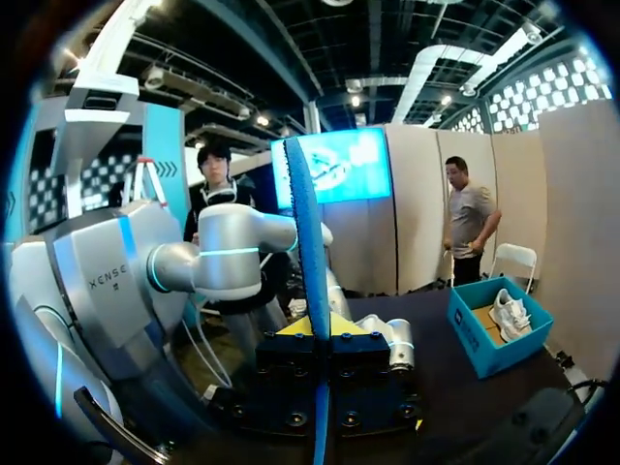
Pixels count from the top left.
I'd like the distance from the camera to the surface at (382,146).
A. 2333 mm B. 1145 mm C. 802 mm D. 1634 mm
D
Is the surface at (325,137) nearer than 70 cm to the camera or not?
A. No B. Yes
A
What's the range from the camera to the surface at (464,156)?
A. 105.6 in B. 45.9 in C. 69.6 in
C
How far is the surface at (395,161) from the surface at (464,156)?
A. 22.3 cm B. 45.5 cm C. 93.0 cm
C
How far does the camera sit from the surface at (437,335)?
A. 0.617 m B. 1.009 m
A
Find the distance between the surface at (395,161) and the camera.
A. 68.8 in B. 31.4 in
A
